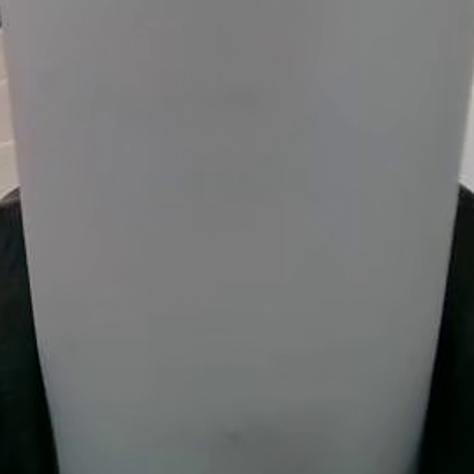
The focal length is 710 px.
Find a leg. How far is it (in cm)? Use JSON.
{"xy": [246, 125], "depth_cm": 5.2}
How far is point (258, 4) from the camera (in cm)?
5.0
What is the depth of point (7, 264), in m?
0.066
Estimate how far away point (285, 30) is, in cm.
5.1
